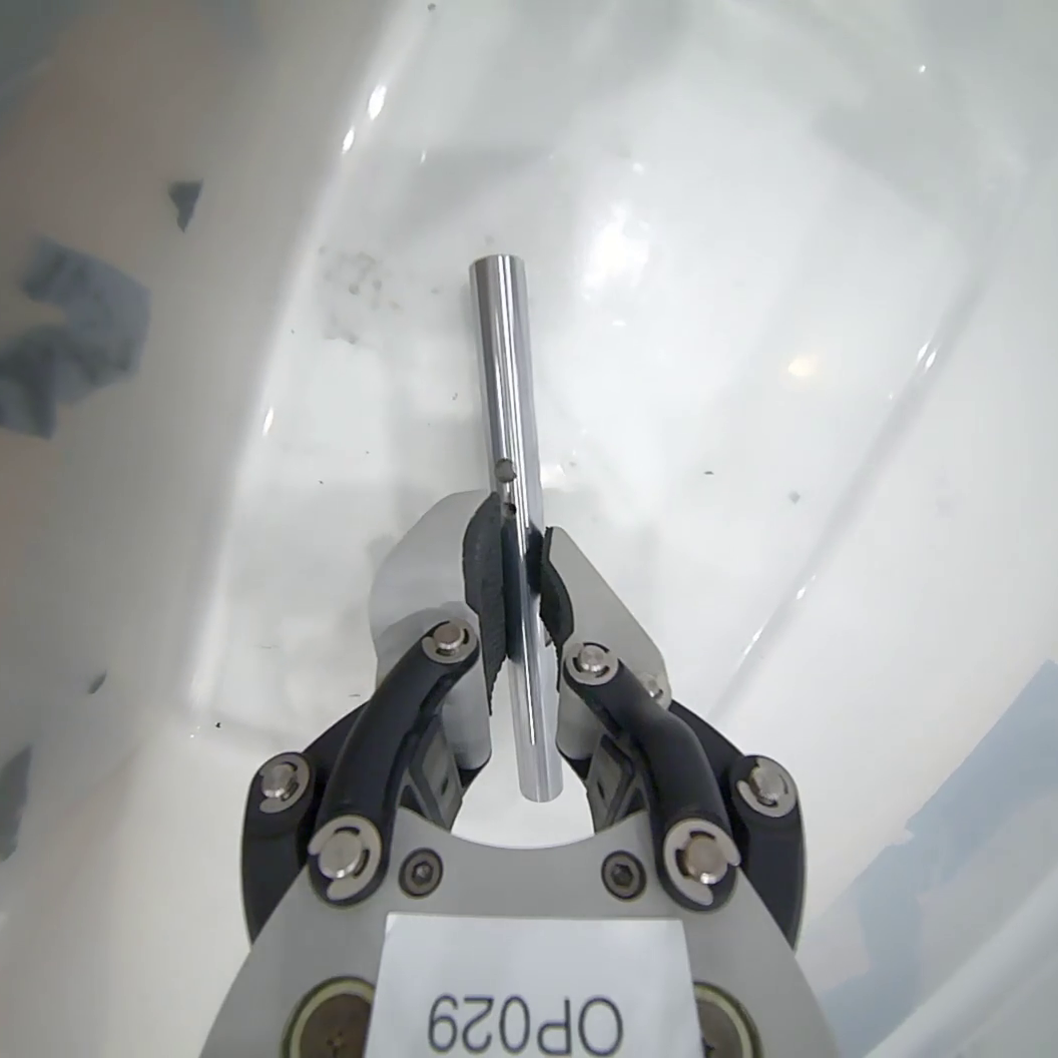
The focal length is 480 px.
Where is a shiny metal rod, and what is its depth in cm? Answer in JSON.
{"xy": [500, 299], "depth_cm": 11.1}
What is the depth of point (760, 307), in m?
0.132
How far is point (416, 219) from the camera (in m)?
0.119
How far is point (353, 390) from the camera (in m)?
0.130
